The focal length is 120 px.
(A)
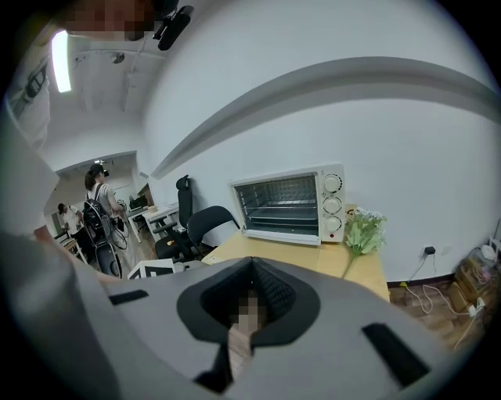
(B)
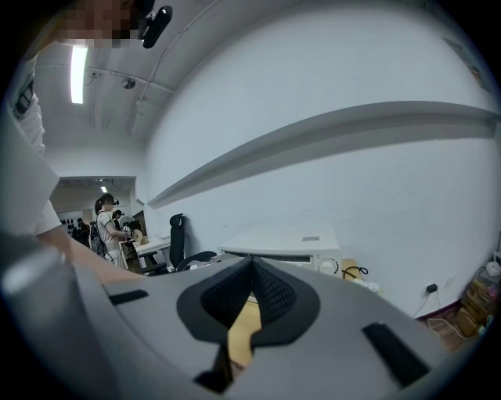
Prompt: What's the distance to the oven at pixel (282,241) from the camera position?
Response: Approx. 36.9 cm

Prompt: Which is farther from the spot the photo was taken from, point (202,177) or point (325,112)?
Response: Point (202,177)

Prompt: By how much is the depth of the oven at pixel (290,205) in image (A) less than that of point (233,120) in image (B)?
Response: 9.1 cm

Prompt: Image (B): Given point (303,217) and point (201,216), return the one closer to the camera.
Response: Point (303,217)

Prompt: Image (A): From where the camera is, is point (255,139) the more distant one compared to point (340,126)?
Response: Yes

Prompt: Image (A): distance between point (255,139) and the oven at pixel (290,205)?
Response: Approx. 52.7 cm

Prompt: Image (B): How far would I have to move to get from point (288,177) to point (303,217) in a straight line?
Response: Approx. 26.2 cm

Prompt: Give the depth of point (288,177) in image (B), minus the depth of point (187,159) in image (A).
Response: -63.3 cm

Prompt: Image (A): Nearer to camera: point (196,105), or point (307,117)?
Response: Point (307,117)

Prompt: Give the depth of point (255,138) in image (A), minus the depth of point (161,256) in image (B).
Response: -103.1 cm

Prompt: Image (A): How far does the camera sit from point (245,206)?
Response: Approx. 55.7 cm

